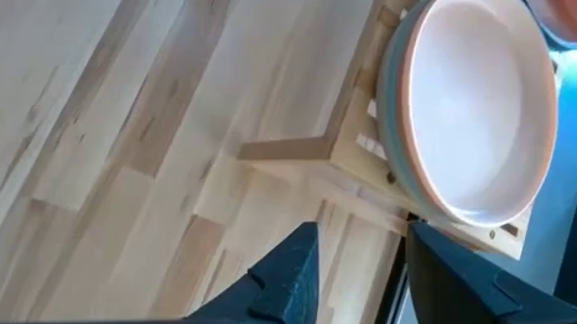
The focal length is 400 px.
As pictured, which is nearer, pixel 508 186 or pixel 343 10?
pixel 508 186

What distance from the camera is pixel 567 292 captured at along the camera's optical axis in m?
2.230

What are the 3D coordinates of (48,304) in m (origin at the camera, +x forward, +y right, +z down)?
(0.340, -0.192, 0.116)

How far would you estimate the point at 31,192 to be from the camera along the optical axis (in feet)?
1.099

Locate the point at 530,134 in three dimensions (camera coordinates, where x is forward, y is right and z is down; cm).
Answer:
(33.7, 21.6, -2.5)

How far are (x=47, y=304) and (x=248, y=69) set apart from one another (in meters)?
0.273

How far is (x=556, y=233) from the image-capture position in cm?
229.4

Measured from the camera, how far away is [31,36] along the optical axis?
1.100ft

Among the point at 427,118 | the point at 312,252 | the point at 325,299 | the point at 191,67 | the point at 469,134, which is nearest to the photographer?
the point at 312,252

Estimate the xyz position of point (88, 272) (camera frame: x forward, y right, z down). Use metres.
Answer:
(0.354, -0.168, 0.094)

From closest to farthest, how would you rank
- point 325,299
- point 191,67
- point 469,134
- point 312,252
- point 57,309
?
point 312,252 → point 469,134 → point 57,309 → point 191,67 → point 325,299

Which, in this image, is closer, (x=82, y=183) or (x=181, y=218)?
(x=82, y=183)

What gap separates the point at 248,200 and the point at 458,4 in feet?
0.876

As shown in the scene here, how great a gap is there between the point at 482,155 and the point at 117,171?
31.2 centimetres

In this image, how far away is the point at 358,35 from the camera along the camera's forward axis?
0.495m

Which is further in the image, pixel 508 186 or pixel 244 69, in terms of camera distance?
pixel 244 69

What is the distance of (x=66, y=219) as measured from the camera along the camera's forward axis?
34.6 centimetres

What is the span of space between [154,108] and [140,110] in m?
0.012

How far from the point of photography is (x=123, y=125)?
367 mm

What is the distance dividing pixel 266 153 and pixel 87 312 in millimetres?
202

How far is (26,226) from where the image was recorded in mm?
333

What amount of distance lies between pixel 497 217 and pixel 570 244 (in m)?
2.636

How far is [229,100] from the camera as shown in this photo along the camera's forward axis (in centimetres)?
41.4
